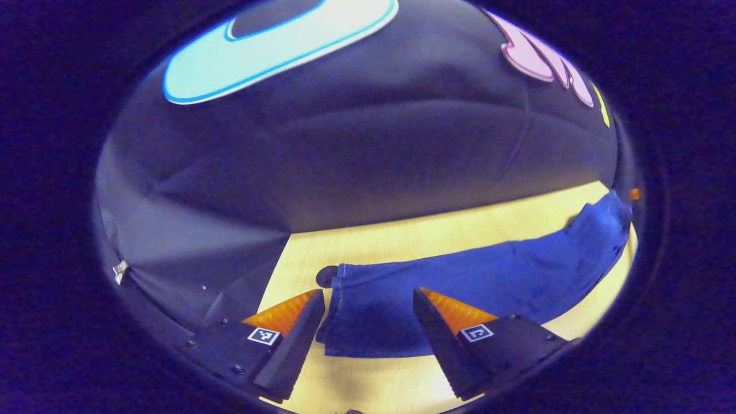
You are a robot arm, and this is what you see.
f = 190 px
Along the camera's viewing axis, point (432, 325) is 0.091m out.
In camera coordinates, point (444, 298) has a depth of 0.117m.
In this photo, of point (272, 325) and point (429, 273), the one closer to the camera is point (272, 325).
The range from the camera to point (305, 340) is 0.082m.
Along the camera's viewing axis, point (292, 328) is 0.077m out.
